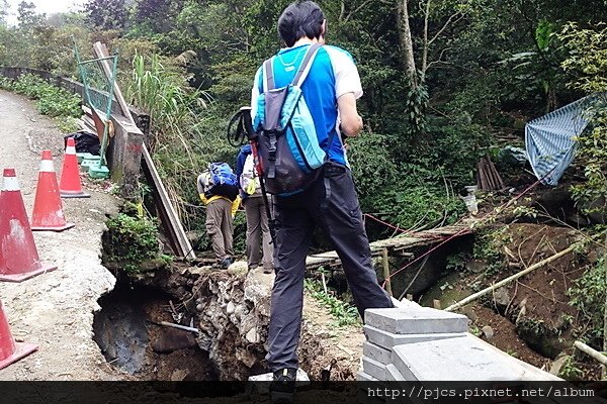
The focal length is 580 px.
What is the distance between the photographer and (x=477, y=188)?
11352 millimetres

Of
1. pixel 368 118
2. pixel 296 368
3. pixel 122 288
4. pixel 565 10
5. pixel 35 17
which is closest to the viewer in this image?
pixel 296 368

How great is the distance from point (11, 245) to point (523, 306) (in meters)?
6.92

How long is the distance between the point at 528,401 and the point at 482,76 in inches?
434

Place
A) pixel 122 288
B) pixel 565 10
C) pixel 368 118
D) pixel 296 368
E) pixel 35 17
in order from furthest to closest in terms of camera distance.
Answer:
pixel 35 17, pixel 368 118, pixel 565 10, pixel 122 288, pixel 296 368

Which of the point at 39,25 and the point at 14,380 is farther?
the point at 39,25

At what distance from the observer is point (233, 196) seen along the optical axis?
7.36 metres

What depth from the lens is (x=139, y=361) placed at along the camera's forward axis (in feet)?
21.1

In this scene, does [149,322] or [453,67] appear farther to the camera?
[453,67]

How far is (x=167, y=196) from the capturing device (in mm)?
8500

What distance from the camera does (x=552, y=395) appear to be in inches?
84.6

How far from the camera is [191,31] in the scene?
59.0ft

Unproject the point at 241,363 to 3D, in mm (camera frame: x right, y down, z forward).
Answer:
(-660, 1710, 6199)

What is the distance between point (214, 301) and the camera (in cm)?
687

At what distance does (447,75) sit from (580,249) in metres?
6.67

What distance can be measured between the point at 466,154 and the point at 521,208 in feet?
11.9

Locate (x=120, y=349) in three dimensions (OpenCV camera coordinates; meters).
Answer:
(-1.96, 1.59, 6.27)

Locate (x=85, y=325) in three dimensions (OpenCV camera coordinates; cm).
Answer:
(-145, 83, 390)

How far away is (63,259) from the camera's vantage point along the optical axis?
489 cm

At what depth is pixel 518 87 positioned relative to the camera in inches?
464

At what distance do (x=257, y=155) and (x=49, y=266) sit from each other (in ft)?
8.35

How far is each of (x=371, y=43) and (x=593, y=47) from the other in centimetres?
615

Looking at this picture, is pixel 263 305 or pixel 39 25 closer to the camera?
pixel 263 305
